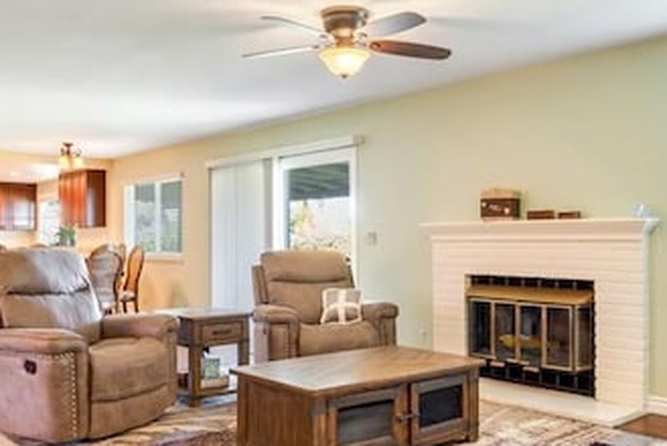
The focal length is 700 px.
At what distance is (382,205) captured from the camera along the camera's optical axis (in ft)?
20.8

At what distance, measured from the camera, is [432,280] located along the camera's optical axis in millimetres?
5743

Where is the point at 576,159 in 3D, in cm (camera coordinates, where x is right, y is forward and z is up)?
(168, 486, 44)

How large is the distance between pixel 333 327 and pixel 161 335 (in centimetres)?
124

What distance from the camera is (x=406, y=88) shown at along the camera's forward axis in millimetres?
5869

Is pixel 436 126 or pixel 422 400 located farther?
pixel 436 126

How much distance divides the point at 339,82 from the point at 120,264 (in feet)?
12.7

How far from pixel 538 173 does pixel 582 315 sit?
1083mm

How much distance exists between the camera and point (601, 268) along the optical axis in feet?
15.1

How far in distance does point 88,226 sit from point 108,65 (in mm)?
5981

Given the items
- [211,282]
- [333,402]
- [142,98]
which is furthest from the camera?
[211,282]

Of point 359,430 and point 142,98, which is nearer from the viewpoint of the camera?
point 359,430

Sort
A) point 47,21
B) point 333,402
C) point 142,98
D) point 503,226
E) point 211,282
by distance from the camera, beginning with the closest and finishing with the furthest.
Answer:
point 333,402
point 47,21
point 503,226
point 142,98
point 211,282

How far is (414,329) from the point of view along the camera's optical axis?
596 cm

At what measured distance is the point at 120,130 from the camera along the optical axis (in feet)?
25.7

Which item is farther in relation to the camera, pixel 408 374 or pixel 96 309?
pixel 96 309

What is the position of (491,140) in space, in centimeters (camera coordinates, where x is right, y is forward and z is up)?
(122, 543, 63)

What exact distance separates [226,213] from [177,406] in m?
3.90

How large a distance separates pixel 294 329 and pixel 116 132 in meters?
4.36

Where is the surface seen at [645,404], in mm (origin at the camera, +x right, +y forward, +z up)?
(1969, 4364, -1147)

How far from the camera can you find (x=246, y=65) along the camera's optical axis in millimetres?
5054

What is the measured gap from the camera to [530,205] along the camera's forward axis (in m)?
5.14

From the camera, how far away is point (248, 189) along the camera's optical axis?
308 inches
